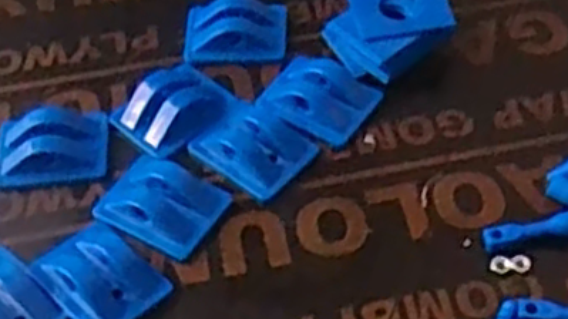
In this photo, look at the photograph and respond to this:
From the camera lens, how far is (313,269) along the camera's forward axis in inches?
13.41

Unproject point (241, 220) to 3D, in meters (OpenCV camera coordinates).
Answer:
(-0.016, 0.023, 0.354)

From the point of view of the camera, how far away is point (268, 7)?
16.73 inches

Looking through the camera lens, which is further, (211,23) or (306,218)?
(211,23)

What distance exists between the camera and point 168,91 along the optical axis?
385 mm

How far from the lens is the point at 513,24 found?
0.415 meters

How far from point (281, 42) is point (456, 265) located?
0.135 metres

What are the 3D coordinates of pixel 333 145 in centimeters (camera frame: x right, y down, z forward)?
(2.0, -0.5, 37.6)

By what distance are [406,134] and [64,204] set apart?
0.458ft

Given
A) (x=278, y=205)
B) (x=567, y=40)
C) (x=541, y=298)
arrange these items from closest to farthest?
(x=541, y=298) < (x=278, y=205) < (x=567, y=40)

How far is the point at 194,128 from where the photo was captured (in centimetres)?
37.9

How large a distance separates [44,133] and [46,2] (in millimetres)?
93

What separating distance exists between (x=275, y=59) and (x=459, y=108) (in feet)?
0.275

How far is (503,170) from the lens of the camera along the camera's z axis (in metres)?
0.364

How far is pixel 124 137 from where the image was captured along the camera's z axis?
381 millimetres

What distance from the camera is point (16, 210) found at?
0.366 metres

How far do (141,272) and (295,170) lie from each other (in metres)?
0.074

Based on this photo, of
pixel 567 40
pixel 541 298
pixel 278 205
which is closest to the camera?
pixel 541 298

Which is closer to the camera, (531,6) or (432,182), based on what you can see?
(432,182)

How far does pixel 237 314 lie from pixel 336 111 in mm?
98

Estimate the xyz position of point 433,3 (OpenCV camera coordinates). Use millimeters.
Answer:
(65, -68, 402)

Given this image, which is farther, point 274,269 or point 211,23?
point 211,23

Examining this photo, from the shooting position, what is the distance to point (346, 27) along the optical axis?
0.396 m
